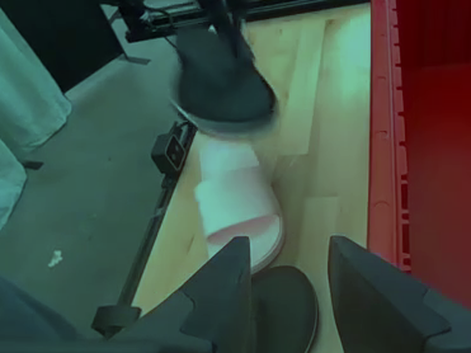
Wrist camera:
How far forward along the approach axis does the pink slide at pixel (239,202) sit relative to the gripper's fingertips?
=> 35.0 centimeters
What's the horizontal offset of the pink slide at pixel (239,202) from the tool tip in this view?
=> 3.1 centimeters to the left
